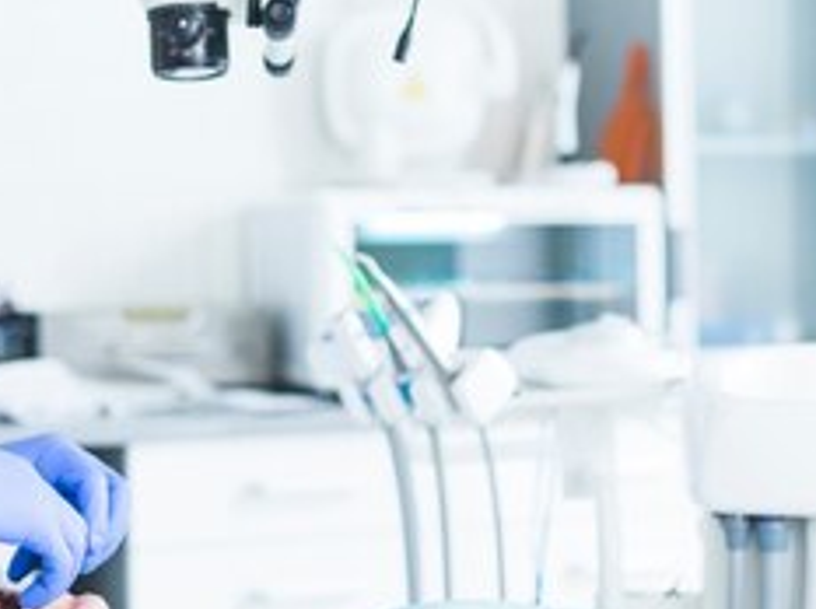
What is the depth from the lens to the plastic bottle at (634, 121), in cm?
339.5
